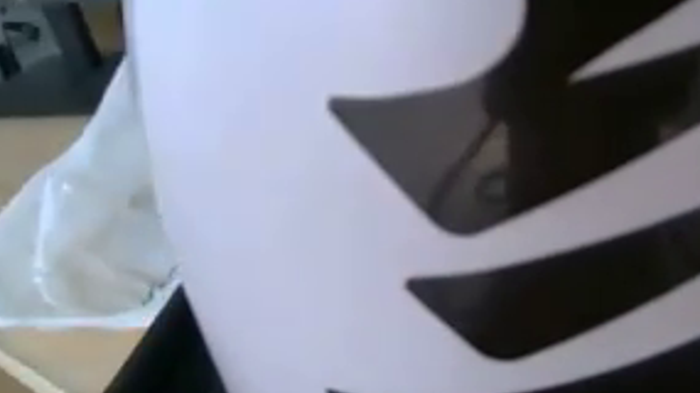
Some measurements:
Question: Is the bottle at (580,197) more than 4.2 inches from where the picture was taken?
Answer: Nope

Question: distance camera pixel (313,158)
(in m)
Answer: That's 0.056 metres.

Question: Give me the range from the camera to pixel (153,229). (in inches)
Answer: 23.3 inches from the camera.

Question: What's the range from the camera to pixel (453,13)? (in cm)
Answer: 4.8 centimetres from the camera.

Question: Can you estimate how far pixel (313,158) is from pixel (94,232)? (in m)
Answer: 0.542 metres

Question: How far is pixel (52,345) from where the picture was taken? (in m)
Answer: About 0.493 metres.

